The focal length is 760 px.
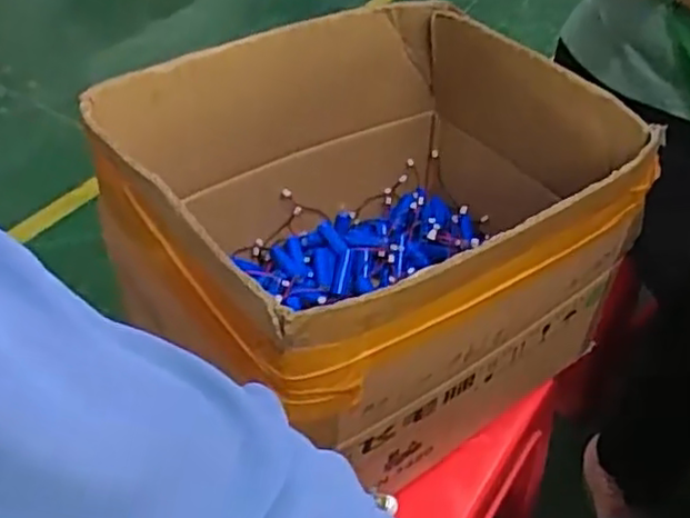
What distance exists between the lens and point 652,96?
808 mm

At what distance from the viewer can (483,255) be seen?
472 millimetres

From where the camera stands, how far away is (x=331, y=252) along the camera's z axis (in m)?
0.81

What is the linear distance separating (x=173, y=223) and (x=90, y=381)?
0.29 m

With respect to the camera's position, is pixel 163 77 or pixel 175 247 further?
pixel 163 77

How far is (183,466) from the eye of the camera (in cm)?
27.9

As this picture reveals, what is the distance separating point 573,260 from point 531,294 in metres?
0.05

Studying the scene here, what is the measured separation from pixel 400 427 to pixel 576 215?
0.20 m

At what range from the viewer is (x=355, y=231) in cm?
83.4

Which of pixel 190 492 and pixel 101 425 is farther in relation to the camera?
pixel 190 492

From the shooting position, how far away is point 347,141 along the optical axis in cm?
77.2

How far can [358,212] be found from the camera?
84.8 centimetres

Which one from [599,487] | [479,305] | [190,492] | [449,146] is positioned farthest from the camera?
[599,487]

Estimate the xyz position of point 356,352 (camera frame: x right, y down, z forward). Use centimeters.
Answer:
(0.8, 5.7, 46.5)

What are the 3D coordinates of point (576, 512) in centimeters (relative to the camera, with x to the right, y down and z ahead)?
(34.3, 37.6, 110.1)

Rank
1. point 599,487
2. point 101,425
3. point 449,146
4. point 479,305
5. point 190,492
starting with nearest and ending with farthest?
point 101,425 → point 190,492 → point 479,305 → point 449,146 → point 599,487

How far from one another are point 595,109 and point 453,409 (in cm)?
27.7

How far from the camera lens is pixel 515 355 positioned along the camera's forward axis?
2.003ft

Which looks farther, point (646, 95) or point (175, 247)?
point (646, 95)

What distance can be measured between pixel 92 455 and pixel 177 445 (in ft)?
0.17

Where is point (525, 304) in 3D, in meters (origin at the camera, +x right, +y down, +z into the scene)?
(0.136, 0.034, 0.558)

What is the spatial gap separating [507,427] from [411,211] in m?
0.26

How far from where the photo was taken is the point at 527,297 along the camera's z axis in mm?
554
